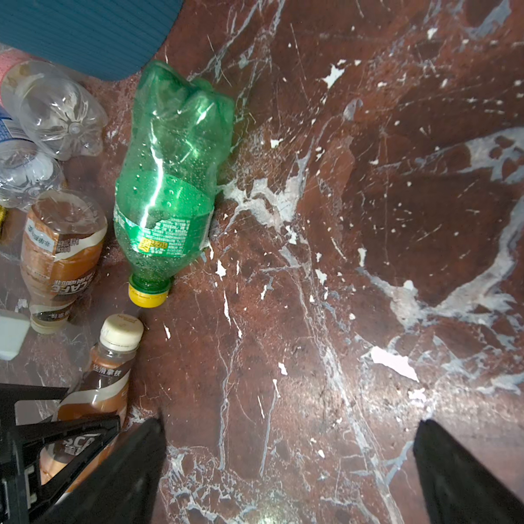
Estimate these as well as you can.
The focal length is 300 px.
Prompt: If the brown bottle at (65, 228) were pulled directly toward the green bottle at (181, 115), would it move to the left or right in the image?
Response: right

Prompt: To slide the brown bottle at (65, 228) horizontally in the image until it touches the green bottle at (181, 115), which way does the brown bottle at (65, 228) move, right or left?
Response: right

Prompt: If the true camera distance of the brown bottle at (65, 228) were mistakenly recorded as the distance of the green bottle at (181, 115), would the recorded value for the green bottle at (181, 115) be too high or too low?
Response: too high

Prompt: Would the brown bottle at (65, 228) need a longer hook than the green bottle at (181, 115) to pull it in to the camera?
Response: yes

